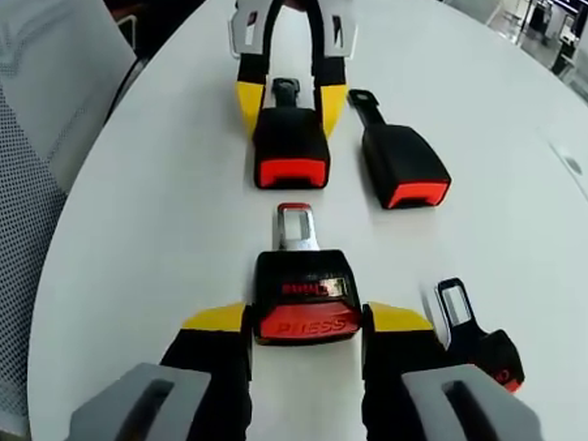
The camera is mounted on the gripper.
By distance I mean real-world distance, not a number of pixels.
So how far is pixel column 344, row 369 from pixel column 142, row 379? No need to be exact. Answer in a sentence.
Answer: The segment joining pixel column 344, row 369 and pixel column 142, row 379 has a length of 10 centimeters.
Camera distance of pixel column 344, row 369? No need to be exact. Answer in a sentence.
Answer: The camera sees pixel column 344, row 369 at a depth of 13 centimeters.
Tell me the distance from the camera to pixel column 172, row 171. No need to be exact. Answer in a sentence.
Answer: Pixel column 172, row 171 lies at roughly 20 centimeters from the camera.
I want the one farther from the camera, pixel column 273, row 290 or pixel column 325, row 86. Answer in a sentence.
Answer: Seen from the camera, of pixel column 273, row 290 and pixel column 325, row 86 the further one is pixel column 325, row 86.
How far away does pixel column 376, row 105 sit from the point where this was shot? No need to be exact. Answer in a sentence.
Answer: The distance from the camera to pixel column 376, row 105 is 26 centimeters.
